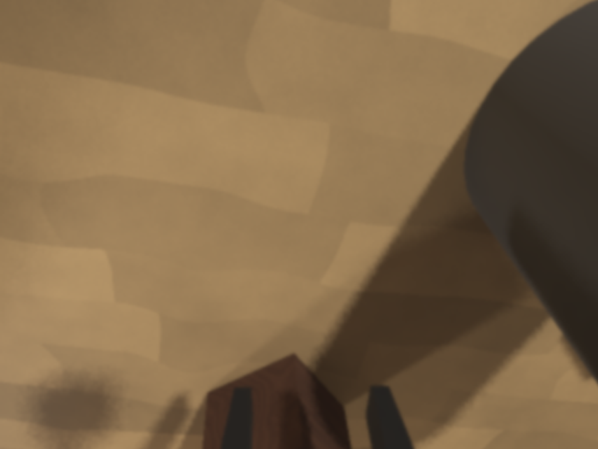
What is the fingertip distance to the cube seen at x=286, y=444 in cm? Format: JSON

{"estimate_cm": 5.3}

what depth is point x=25, y=162 at
[cm] Format: JSON

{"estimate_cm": 15.7}

sideways move needed to align with point x=25, y=162 in cm? Format: JSON Positive means left.

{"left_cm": 9.2}

